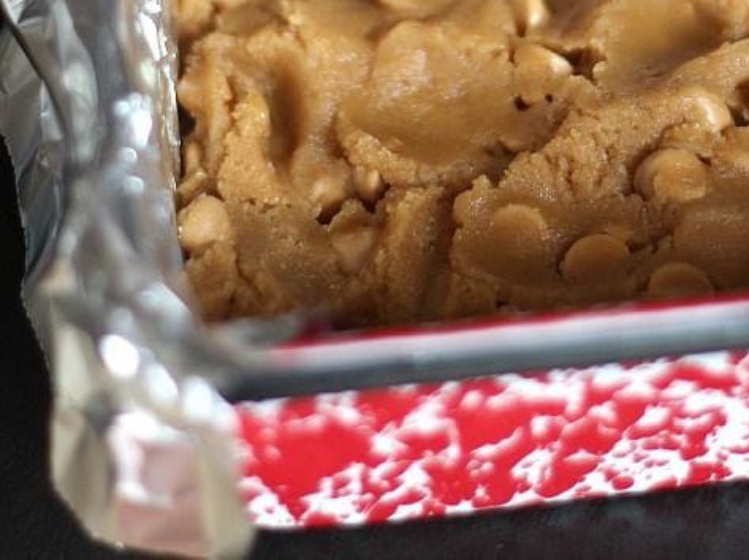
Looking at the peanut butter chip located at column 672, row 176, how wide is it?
About 0.010 m.

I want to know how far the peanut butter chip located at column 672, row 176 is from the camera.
About 0.319 m.

